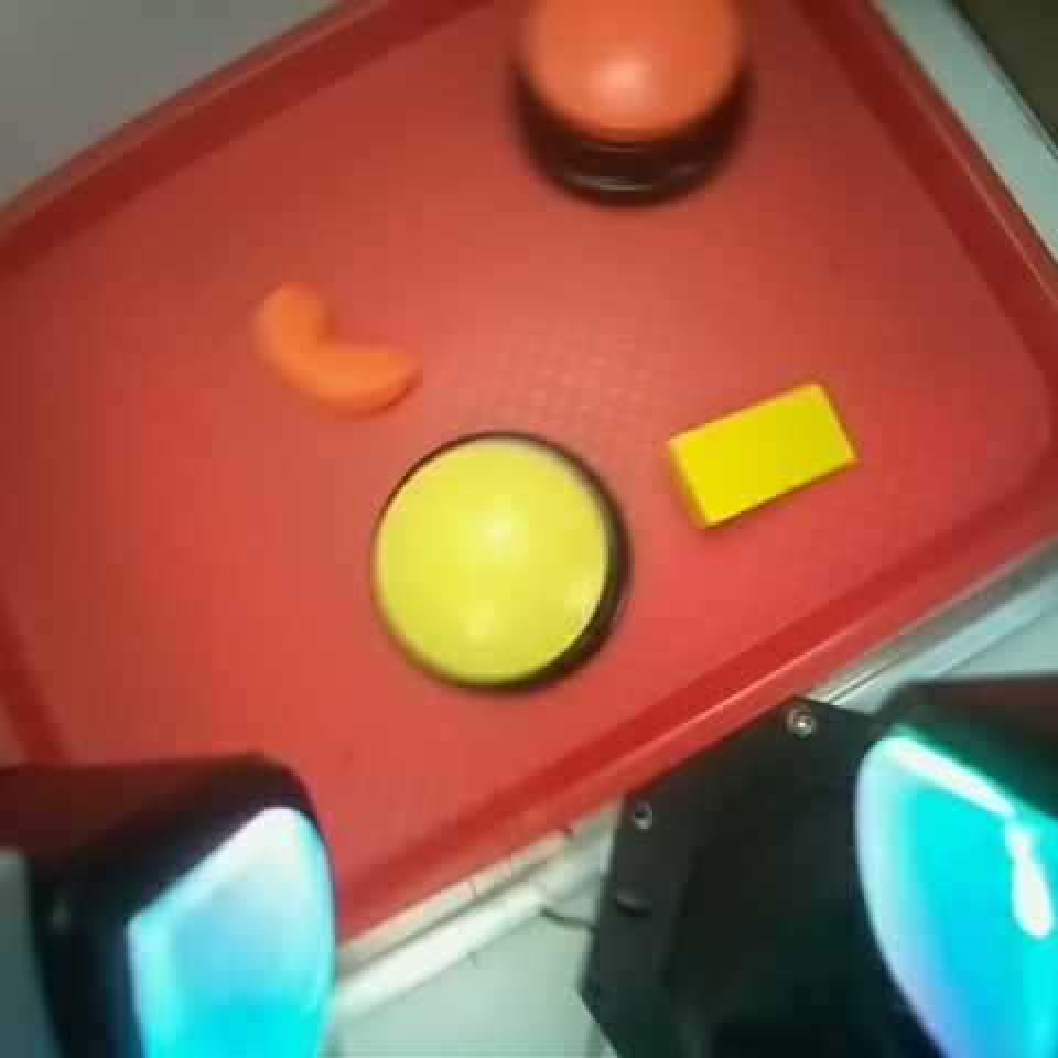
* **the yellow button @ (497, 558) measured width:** 0.080 m
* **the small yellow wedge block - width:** 0.032 m
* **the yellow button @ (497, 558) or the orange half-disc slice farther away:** The orange half-disc slice
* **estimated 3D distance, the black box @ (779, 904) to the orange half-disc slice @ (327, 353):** 0.230 m
